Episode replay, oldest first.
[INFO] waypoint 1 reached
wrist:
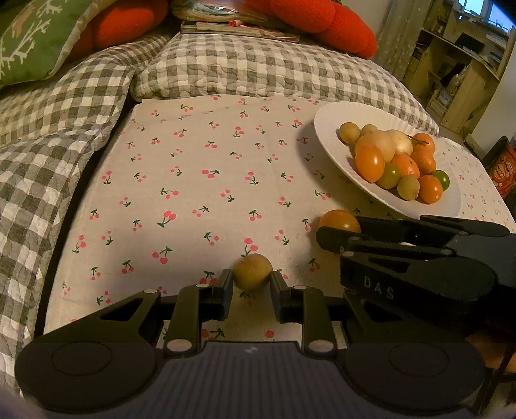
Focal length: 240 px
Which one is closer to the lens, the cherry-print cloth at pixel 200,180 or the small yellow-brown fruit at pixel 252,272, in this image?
The small yellow-brown fruit
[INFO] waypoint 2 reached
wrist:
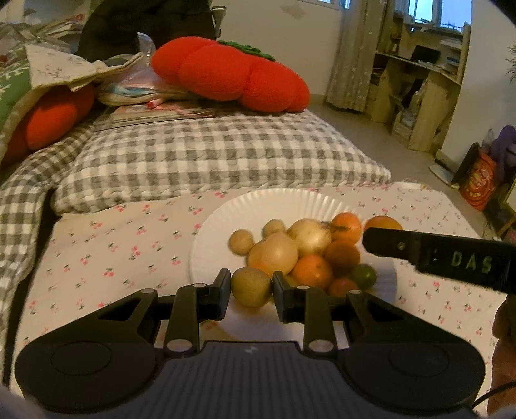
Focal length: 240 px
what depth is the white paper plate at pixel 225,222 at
About 26.3 cm
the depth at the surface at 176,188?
About 33.6 cm
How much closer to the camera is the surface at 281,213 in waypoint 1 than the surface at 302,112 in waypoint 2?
29.6 cm
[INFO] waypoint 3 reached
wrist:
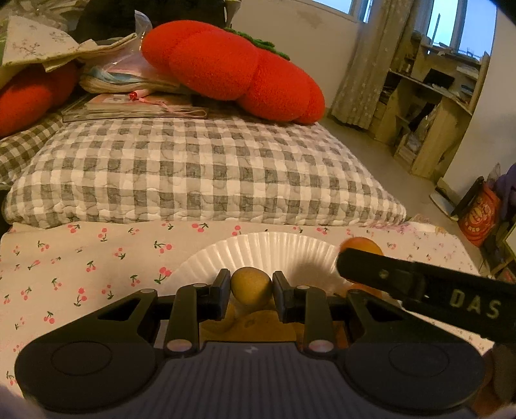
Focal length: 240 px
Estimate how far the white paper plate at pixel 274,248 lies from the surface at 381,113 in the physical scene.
About 221.4 cm
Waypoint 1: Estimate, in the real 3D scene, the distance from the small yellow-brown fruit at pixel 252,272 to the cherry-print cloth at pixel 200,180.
About 11.4 cm
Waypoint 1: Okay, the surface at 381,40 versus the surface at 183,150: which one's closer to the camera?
The surface at 183,150
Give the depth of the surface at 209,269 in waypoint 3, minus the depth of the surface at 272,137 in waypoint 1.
-9.4 cm
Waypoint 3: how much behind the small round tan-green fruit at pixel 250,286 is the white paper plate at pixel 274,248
About 7.3 cm
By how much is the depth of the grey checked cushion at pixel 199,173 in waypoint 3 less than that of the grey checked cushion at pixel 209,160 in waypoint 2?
8.3 cm
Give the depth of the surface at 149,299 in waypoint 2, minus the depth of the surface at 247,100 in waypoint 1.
-23.3 cm
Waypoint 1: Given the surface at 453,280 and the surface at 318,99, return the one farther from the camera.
The surface at 318,99
